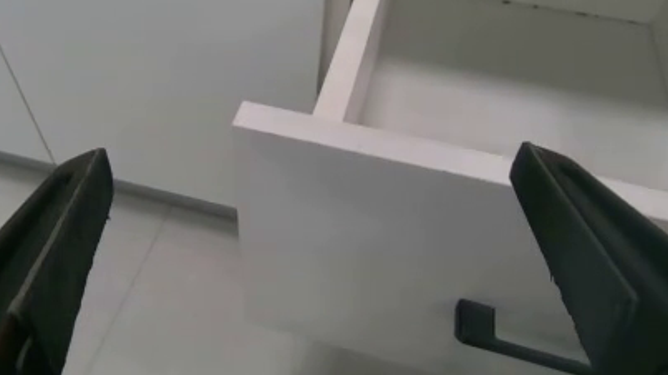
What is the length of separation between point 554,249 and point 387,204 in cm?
14.7

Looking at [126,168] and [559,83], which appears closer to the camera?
[559,83]

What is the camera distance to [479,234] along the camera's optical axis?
266mm

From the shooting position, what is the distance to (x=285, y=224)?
0.961 feet

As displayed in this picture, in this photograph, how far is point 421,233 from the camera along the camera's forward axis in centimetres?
27.4

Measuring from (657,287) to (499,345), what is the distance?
0.22 metres

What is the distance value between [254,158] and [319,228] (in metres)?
0.06

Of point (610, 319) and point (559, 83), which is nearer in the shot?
point (610, 319)

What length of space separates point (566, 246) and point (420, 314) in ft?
0.74

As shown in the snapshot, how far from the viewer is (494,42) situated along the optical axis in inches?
22.88

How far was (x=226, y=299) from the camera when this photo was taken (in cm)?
72.7

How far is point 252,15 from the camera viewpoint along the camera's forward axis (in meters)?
0.48

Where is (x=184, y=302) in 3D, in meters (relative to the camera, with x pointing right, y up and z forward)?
(-0.206, -0.158, 0.717)

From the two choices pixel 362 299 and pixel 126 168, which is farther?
pixel 126 168

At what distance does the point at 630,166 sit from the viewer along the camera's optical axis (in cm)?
49.6

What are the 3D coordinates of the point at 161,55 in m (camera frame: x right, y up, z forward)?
(-0.178, 0.135, 0.535)

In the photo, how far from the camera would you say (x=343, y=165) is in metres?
0.25

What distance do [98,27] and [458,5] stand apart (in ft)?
1.27

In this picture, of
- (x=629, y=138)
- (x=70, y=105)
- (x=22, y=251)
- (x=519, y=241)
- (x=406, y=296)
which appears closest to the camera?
(x=22, y=251)

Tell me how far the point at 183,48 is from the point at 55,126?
0.25 meters

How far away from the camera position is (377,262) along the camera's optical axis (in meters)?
0.30

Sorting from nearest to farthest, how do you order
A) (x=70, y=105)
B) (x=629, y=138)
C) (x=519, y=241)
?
(x=519, y=241) → (x=629, y=138) → (x=70, y=105)

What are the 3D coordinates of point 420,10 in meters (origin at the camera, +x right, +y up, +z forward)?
(0.091, 0.192, 0.601)
